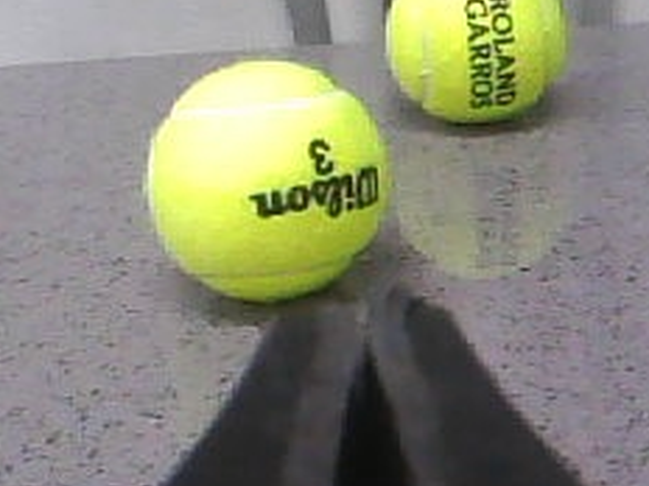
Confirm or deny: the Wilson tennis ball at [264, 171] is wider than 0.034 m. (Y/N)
Y
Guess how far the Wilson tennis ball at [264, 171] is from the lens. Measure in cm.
36.1 cm, roughly.
